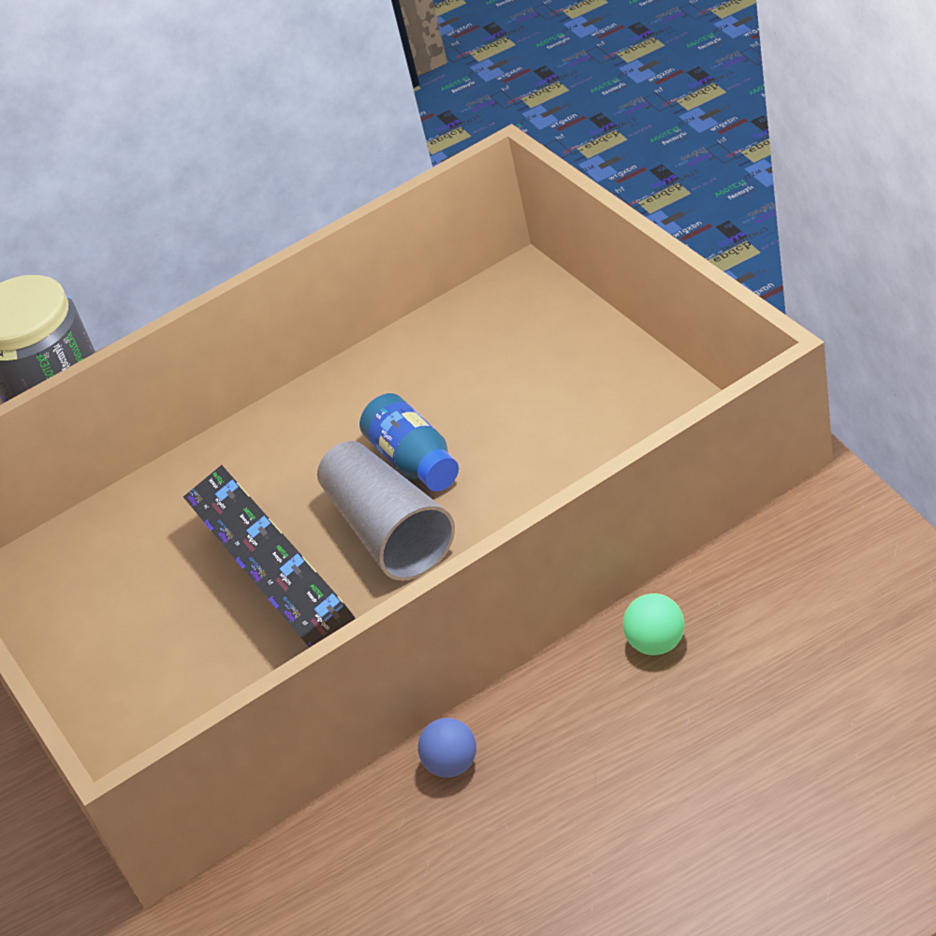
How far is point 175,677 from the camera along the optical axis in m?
1.37

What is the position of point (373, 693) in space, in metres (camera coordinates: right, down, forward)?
(-0.063, 0.152, 1.247)

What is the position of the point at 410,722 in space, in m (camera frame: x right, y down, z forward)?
(-0.040, 0.176, 1.284)

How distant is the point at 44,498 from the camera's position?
4.930ft

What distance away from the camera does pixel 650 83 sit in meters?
2.90

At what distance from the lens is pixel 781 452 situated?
4.459ft

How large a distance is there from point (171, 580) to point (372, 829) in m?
0.30

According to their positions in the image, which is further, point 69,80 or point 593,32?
point 593,32

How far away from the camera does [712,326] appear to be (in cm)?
142.8

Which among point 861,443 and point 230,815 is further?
point 861,443

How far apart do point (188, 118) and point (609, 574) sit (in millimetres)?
852

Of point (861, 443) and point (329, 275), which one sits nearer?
point (329, 275)

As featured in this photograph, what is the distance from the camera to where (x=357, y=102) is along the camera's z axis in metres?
2.02

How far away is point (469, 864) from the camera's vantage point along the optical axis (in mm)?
1208

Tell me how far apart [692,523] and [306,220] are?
2.860 feet

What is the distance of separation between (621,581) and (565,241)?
1.226 feet

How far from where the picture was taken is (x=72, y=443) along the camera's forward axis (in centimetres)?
148.9
